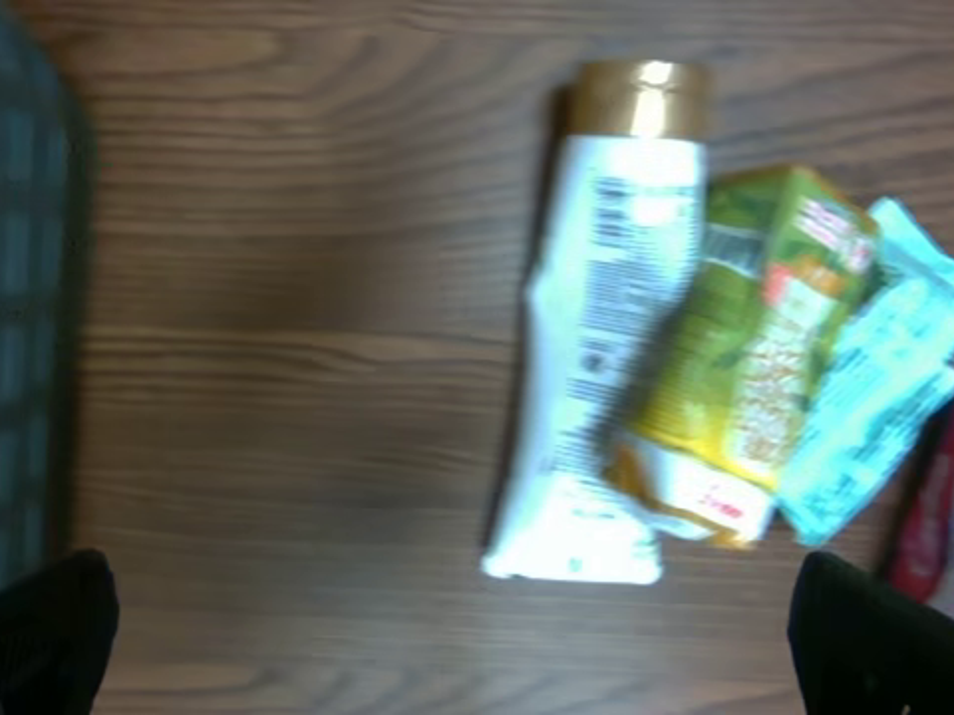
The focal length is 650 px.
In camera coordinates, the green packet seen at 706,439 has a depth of 21.4 cm.
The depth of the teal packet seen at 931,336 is 24.4 cm.
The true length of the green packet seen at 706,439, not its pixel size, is 13.2 cm.
